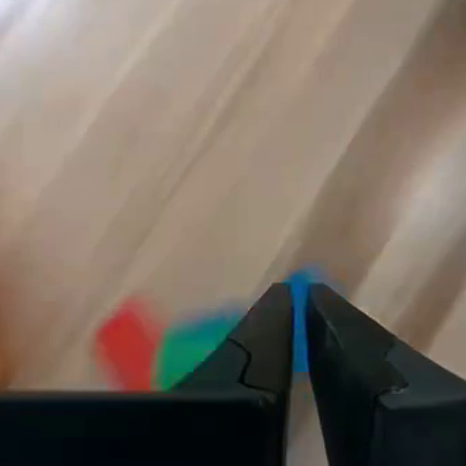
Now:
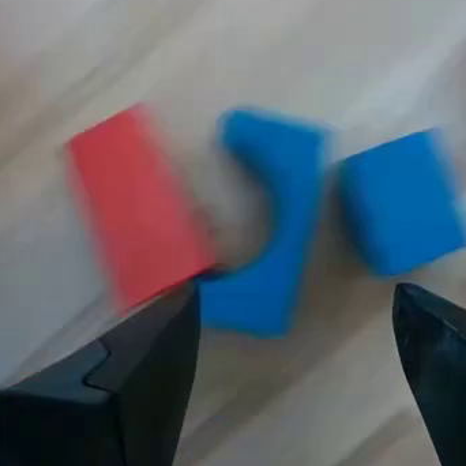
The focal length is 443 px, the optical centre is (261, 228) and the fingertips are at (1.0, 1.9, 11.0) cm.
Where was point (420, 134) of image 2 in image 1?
[294, 277]
